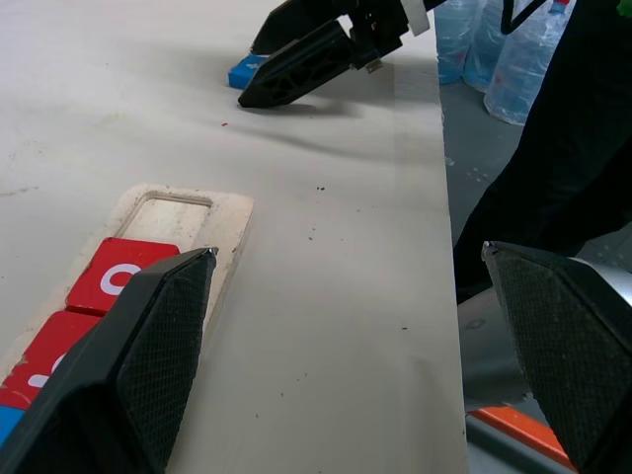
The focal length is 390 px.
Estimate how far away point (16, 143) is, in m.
0.205
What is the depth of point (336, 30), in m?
0.204
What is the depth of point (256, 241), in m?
0.164
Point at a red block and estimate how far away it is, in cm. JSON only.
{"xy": [119, 257], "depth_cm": 14.4}
